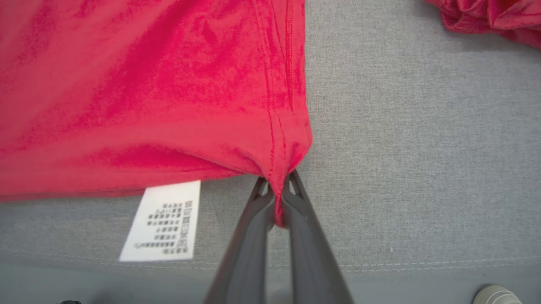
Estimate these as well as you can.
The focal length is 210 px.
Operator: the camera and point 126,25 less than 9 centimeters apart?
Robot: no
Operator: the camera and point 240,70 less than 34 centimeters apart?
Robot: yes
Operator: the camera and point 130,132 less than 40 centimeters apart?
Robot: yes
Operator: the camera and point 386,47 less than 12 centimeters apart?
Robot: no
Operator: the camera and point 75,73 less than 8 centimeters apart?
Robot: no
Operator: the camera and point 468,120 less than 40 centimeters apart?
Robot: yes
